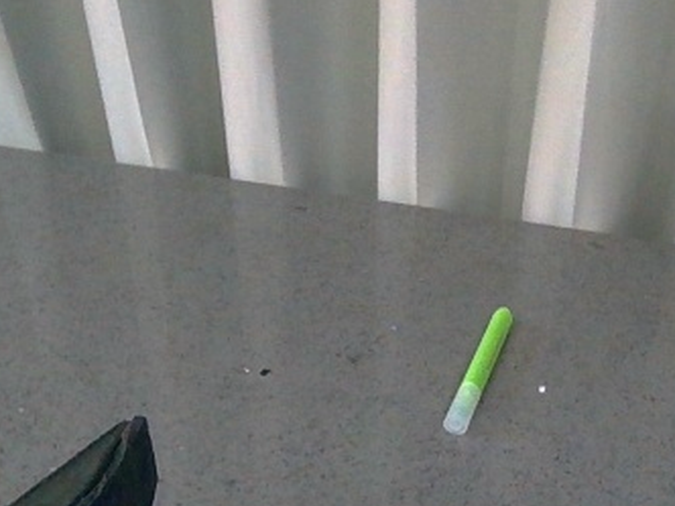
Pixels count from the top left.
Which is further into the scene, the spot at [421, 364] or the spot at [33, 82]?
Answer:
spot at [33, 82]
Guess how far the spot at [549, 187] is from the lens. Use cm. Round it.
Answer:
72
depth of the spot at [468, 45] relative to the spot at [356, 472], how much more
Use cm. Round it.
Answer:
23
Kindly provide the distance between the spot at [468, 45] and the spot at [549, 187]. Use cm. Round it.
Answer:
15
Between the spot at [525, 21] and the spot at [356, 472], what's the distance? Use cm. Round it.
Answer:
41
Depth reading at the spot at [525, 21]? Use cm. Round it.
Answer:
68
